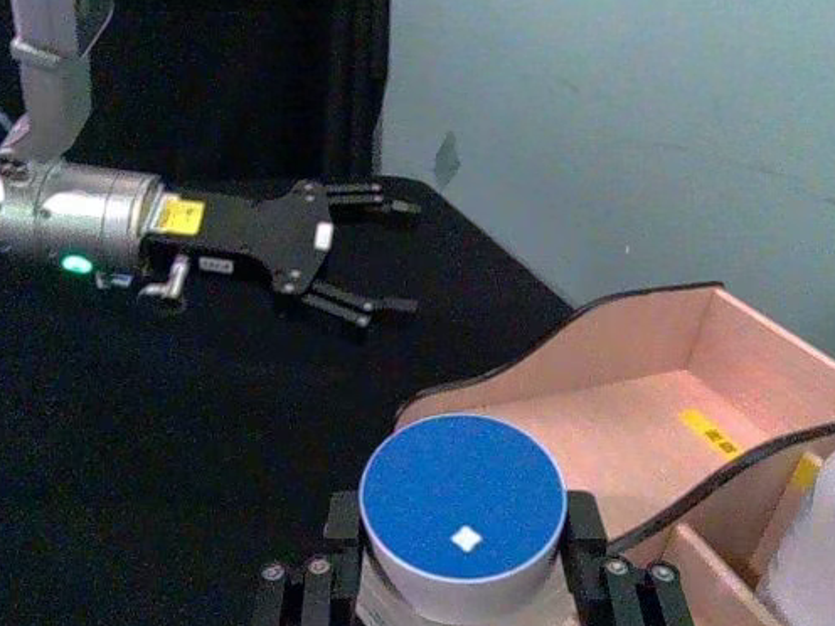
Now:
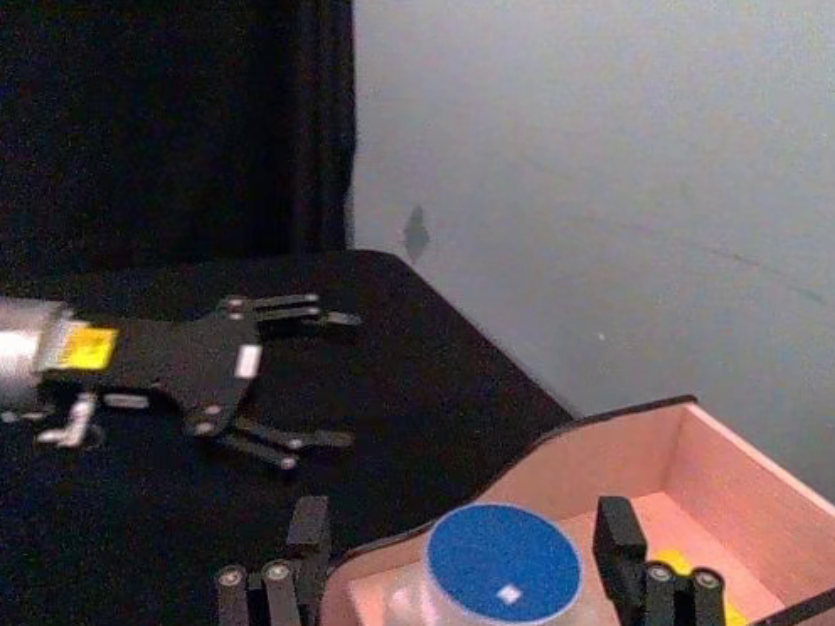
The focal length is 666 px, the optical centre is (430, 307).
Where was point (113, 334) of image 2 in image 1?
[202, 206]
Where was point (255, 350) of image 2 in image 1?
[328, 227]
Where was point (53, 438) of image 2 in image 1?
[155, 291]
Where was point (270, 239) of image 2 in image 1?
[301, 166]
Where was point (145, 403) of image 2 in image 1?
[230, 268]
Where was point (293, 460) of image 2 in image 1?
[366, 320]
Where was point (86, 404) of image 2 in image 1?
[183, 265]
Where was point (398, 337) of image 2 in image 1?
[431, 254]
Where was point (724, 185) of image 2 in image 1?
[757, 103]
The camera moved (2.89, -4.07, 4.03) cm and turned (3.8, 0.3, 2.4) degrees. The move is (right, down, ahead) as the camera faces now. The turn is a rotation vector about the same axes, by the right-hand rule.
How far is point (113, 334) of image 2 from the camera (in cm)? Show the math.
Match in image 1: (202, 206)
Lens distortion: small
Without the rotation = (202, 206) rotated by (-3.8, -0.3, -2.4) degrees = (197, 260)
Parallax in x = 197 − 113 = 84 px
Pixels from centre = 197 − 430 = -233 px
Depth = (focal length × move right − pixels from centre × move ahead) / parallax = (666 × 2.89 − (-233) × 4.03) / 84 = (1924.74 − (-938.99)) / 84 = 2863.73 / 84 = 34.1 cm
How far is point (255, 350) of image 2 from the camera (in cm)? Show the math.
Match in image 1: (328, 227)
Lens distortion: small
Without the rotation = (328, 227) rotated by (-3.8, -0.3, -2.4) degrees = (323, 276)
Parallax in y = 276 − 350 = -74 px
Pixels from centre = 276 − 307 = -31 px
Depth = (focal length × move down − pixels from centre × move ahead) / parallax = (666 × (-4.07) − (-31) × 4.03) / (-74) = (-2710.62 − (-124.93)) / (-74) = -2585.69 / (-74) = 34.9 cm
